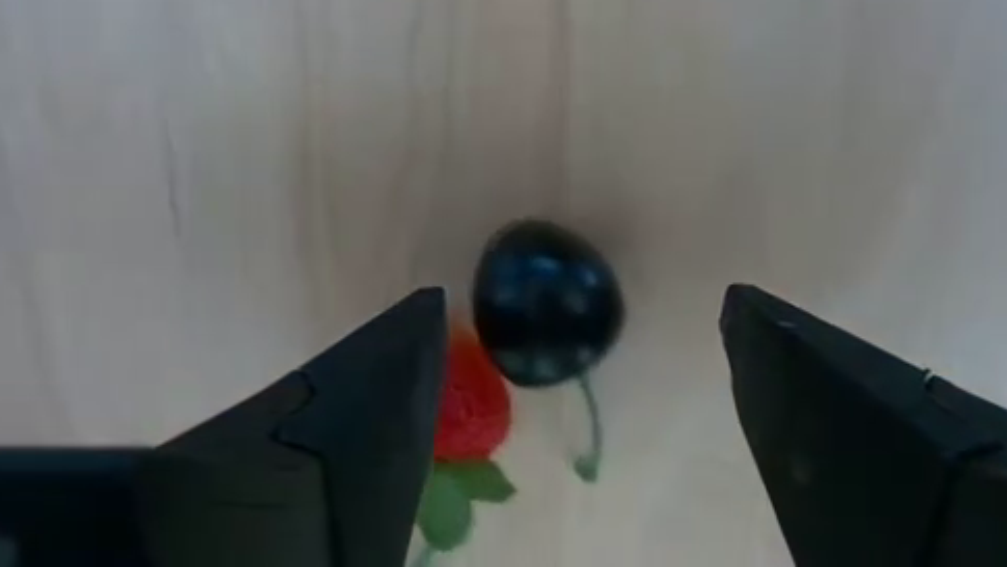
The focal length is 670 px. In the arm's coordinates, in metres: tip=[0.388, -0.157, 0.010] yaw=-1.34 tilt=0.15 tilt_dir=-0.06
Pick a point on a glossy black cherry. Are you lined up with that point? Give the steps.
Glossy black cherry: at (545, 304)
Going straight down, the gripper lands at: (567, 312)
Offset right in the picture ≈ -0.003 m
Offset up in the picture ≈ 0.002 m
Picture right, in the arm's axes = (cos(yaw), sin(yaw)) = (cos(-1.34), sin(-1.34)) = (0.229, -0.973)
Picture up, in the arm's axes = (-sin(yaw), cos(yaw)) = (0.973, 0.229)
Move = offset right × picture right + offset up × picture up = -0.003 × (0.229, -0.973) + 0.002 × (0.973, 0.229) = (0.001, 0.003) m
Goal = tip + move = (0.388, -0.157) + (0.001, 0.003) = (0.389, -0.154) m
Distance to move = √(0.001² + 0.003²) = 0.003 m
Lined up (within 0.02 m)? 0.003 < 0.02, so yes
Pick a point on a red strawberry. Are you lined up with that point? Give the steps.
Red strawberry: at (472, 406)
Going straight down, the gripper lands at: (567, 312)
Offset right in the picture ≈ -0.016 m
Offset up in the picture ≈ -0.020 m
Picture right, in the arm's axes = (cos(yaw), sin(yaw)) = (cos(-1.34), sin(-1.34)) = (0.229, -0.973)
Picture up, in the arm's axes = (-sin(yaw), cos(yaw)) = (0.973, 0.229)
Move = offset right × picture right + offset up × picture up = -0.016 × (0.229, -0.973) + (-0.020) × (0.973, 0.229) = (-0.023, 0.011) m
Goal = tip + move = (0.388, -0.157) + (-0.023, 0.011) = (0.365, -0.146) m
Distance to move = √((-0.023)² + 0.011²) = 0.025 m
Lined up (within 0.02 m)? 0.025 ≥ 0.02, so no
